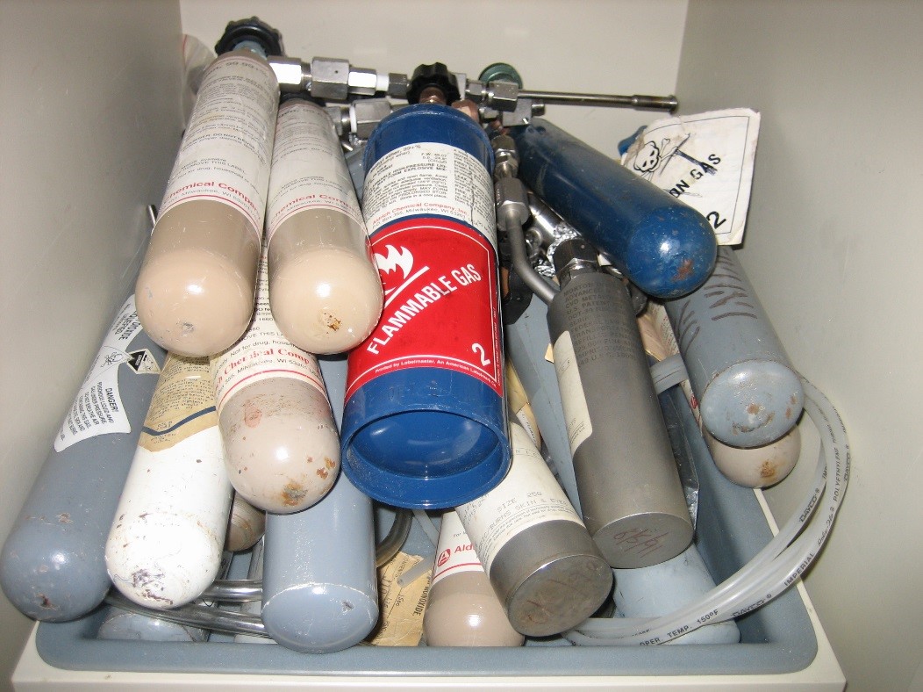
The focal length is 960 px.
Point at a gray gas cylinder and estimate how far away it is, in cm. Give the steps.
Pixel: (322, 562)
Endpoints: (314, 651), (341, 359)
Apparent size = sqrt((341 - 314)^2 + (651 - 359)^2) = 293 px
Real size ≈ 13.8 cm
Distance = focal length * real size / apparent size = 960 * 13.8 / 293 = 45.2 cm
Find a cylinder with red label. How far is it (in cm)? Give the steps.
Pixel: (430, 320)
Endpoints: (425, 506), (432, 104)
Apparent size = sqrt((432 - 425)^2 + (506 - 104)^2) = 402 px
Real size ≈ 19.6 cm
Distance = focal length * real size / apparent size = 960 * 19.6 / 402 = 46.8 cm
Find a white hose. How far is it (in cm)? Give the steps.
Pixel: (758, 568)
Endpoints: (575, 643), (849, 460)
Apparent size = sqrt((849 - 575)^2 + (643 - 460)^2) = 329 px
Real size ≈ 16.8 cm
Distance = focal length * real size / apparent size = 960 * 16.8 / 329 = 49.0 cm
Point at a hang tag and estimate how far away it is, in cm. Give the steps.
Pixel: (703, 164)
Endpoints: (651, 124), (748, 200)
Apparent size = sqrt((748 - 651)^2 + (200 - 124)^2) = 123 px
Real size ≈ 7.6 cm
Distance = focal length * real size / apparent size = 960 * 7.6 / 123 = 59.3 cm
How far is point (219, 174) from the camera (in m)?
0.468
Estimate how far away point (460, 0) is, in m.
0.709
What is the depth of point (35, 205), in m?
0.491
